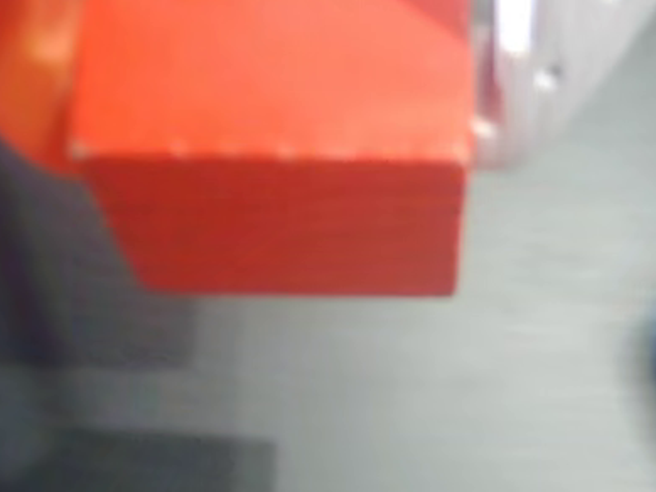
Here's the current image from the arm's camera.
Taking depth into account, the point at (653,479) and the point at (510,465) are 0.017m apart.
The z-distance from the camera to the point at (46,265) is 0.143m.
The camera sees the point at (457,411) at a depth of 0.128m.
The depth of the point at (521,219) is 0.137m.
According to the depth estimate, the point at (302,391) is 0.132m from the camera.
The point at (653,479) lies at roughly 0.122m from the camera.
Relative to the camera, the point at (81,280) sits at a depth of 0.141m.
